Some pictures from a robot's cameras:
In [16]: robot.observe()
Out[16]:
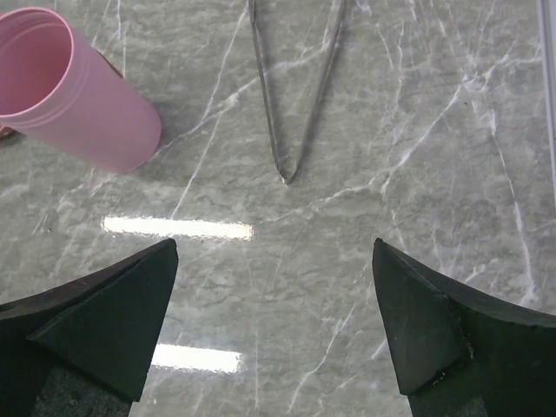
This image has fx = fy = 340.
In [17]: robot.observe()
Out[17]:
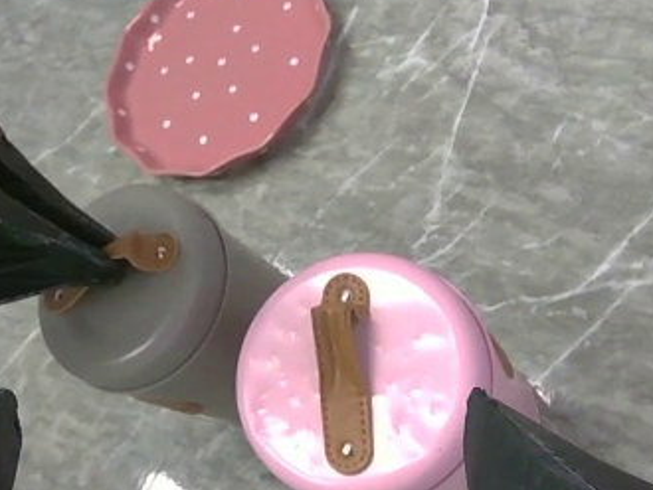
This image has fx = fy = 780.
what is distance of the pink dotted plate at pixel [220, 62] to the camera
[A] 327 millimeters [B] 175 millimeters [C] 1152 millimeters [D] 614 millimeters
[D] 614 millimeters
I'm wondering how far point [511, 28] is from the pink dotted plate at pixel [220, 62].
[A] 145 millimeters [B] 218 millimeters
[B] 218 millimeters
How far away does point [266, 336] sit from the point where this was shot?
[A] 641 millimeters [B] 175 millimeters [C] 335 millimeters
[C] 335 millimeters
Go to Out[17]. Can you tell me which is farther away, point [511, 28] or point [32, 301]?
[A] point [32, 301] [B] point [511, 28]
[A] point [32, 301]
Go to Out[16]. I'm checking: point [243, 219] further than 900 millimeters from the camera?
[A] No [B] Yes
[A] No
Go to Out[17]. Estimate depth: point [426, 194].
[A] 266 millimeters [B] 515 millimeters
[B] 515 millimeters
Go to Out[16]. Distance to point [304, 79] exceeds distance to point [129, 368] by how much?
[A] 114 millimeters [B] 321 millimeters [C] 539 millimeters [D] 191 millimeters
[B] 321 millimeters
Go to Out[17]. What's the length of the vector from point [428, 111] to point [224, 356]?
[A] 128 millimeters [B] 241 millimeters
[B] 241 millimeters
